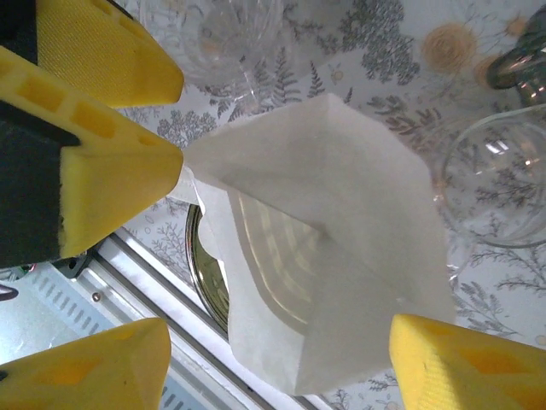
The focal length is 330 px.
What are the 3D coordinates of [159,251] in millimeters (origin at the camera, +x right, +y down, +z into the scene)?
(-116, 47, 334)

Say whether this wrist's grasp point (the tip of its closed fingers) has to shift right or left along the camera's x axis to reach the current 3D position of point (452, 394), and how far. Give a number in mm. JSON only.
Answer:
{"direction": "right", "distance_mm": 33}

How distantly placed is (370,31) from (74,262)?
36.9 centimetres

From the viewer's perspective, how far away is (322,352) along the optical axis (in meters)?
0.127

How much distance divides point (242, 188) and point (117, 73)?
6.8cm

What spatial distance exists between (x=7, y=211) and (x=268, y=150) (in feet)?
0.284

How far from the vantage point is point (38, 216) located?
7.6 centimetres

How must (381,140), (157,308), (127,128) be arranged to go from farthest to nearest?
(157,308) > (381,140) > (127,128)

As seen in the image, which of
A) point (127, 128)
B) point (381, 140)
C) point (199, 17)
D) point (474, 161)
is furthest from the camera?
point (199, 17)

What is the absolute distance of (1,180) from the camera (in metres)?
0.068

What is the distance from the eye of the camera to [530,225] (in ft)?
0.884

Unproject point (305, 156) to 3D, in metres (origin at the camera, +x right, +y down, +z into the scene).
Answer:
(0.012, -0.020, 0.136)

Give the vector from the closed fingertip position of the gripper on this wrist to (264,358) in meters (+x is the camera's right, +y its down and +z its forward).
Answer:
(-0.005, 0.023, 0.033)

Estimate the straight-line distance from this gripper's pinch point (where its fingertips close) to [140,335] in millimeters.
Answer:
37

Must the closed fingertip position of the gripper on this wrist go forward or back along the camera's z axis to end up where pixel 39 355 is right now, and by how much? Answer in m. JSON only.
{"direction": "back", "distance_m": 0.024}

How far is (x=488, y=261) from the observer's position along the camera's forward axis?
10.89 inches

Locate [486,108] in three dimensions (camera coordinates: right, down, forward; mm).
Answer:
(174, -80, 272)

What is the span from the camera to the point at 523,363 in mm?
65

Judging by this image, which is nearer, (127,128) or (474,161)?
(127,128)

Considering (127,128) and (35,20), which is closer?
(127,128)

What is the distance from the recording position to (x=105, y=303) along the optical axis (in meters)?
0.349

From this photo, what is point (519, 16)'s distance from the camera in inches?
10.42

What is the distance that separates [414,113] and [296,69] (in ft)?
0.361

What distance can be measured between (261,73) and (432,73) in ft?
0.486

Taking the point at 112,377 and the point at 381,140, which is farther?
the point at 381,140

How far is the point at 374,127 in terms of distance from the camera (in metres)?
0.116

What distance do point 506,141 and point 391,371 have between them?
8.65 inches
